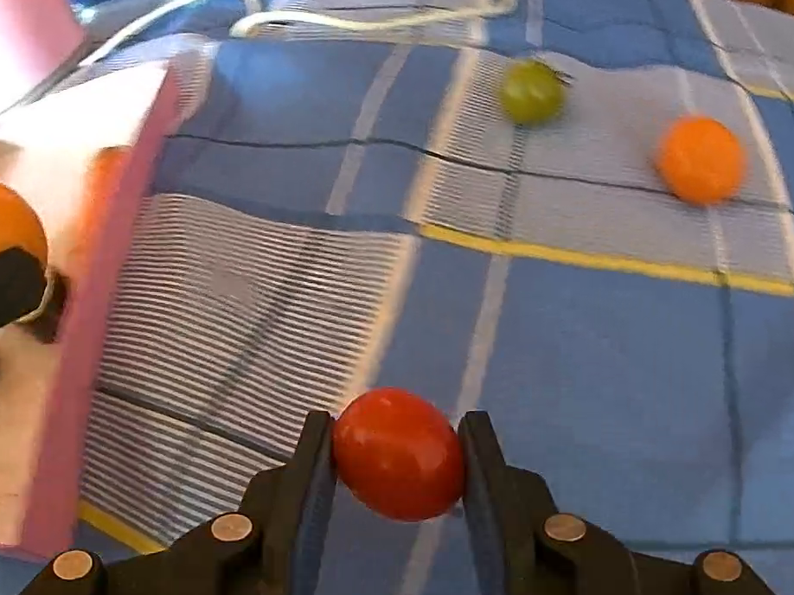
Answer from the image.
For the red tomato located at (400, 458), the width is 30 millimetres.
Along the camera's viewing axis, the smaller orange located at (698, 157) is 195 millimetres out.
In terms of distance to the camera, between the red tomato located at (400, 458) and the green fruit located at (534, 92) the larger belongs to the green fruit.
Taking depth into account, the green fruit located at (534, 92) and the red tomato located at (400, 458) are 199 millimetres apart.
